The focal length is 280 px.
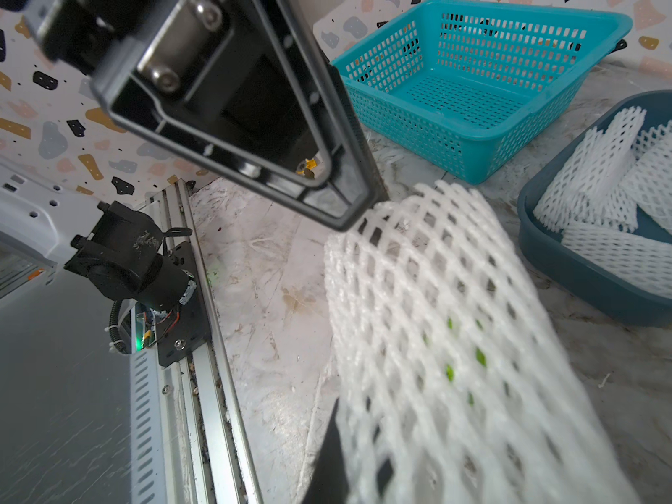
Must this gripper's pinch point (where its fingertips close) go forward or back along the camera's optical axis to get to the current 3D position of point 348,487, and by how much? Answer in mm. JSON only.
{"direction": "back", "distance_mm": 33}

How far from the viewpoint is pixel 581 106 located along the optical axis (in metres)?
0.397

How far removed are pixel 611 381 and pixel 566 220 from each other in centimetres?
14.5

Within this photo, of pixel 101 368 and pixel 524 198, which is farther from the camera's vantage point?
pixel 101 368

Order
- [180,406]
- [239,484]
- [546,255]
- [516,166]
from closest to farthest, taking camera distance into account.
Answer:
[546,255], [239,484], [180,406], [516,166]

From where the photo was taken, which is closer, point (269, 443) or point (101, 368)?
point (269, 443)

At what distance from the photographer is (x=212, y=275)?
456mm

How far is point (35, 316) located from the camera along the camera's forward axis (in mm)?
543

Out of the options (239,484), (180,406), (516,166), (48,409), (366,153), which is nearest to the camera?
(366,153)

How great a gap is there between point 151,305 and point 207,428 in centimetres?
17.6

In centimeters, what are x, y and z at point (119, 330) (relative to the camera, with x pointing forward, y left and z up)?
(44.6, 32.4, -11.0)

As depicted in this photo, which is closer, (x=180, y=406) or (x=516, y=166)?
(x=180, y=406)

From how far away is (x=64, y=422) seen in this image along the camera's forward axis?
0.392 m

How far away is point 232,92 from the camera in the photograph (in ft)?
0.298

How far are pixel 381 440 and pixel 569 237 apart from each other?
0.311 meters

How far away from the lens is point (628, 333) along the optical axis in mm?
239

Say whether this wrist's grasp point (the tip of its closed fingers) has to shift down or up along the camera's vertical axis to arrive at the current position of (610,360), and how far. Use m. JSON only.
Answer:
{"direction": "down", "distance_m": 0.038}

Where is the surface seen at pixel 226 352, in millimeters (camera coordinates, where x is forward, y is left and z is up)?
(371, 138, -119)

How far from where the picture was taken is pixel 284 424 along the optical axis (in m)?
0.298

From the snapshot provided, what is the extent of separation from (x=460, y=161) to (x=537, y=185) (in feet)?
0.324

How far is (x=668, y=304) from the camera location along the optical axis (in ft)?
0.619

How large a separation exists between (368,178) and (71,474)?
48.8cm

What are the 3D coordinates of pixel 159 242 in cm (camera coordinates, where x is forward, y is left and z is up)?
(38.0, 22.7, 1.2)

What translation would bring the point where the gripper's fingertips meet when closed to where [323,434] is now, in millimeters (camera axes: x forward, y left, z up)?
(185, 18, -117)

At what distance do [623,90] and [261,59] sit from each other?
0.563 meters

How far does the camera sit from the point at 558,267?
0.256 m

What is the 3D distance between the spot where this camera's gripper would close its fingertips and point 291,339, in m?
0.266
